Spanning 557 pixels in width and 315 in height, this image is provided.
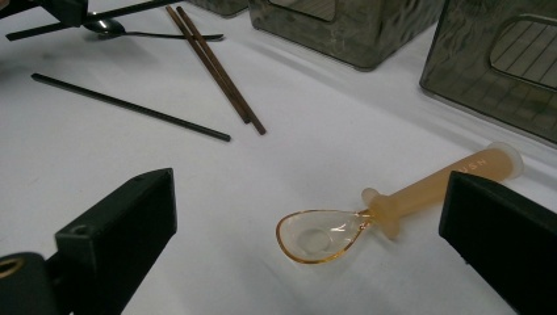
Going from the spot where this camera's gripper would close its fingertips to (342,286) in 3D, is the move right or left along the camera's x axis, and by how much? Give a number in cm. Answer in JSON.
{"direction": "right", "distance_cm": 2.0}

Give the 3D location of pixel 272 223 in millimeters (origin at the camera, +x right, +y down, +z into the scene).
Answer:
(-3, 35, 151)

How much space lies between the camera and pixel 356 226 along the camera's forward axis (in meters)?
0.14

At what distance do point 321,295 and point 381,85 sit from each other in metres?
0.15

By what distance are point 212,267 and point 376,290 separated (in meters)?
0.08

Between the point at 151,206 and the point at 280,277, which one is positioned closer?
the point at 151,206

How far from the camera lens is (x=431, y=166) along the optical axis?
0.16 m

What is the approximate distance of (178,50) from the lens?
0.947 feet

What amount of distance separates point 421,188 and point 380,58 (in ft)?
0.40

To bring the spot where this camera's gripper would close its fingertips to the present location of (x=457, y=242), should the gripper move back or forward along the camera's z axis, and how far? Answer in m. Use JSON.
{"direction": "back", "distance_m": 0.028}

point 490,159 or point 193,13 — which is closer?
point 490,159

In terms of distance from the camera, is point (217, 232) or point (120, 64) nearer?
point (217, 232)

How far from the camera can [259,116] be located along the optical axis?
0.683ft

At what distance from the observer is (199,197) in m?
0.17

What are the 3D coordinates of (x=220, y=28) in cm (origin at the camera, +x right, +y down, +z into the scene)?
(-6.3, -14.1, 31.0)

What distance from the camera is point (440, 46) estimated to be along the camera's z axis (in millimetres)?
177

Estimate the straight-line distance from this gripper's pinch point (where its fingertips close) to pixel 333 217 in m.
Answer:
0.05

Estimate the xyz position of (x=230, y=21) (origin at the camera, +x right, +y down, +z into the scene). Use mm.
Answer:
(-53, -151, 317)

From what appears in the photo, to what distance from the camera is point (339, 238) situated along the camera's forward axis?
0.14m

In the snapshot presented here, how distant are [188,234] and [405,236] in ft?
0.36

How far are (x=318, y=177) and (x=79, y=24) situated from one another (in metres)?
0.23

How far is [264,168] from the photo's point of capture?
176 mm

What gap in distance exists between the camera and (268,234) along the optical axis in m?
0.15

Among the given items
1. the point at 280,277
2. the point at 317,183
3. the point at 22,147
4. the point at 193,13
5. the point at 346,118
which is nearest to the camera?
the point at 280,277

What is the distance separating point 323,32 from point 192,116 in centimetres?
12.6

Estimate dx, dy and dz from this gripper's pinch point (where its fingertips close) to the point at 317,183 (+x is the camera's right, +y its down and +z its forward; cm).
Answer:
(1.4, 0.8, 5.2)

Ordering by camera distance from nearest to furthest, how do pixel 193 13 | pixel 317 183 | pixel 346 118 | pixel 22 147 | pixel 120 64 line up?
1. pixel 317 183
2. pixel 346 118
3. pixel 22 147
4. pixel 120 64
5. pixel 193 13
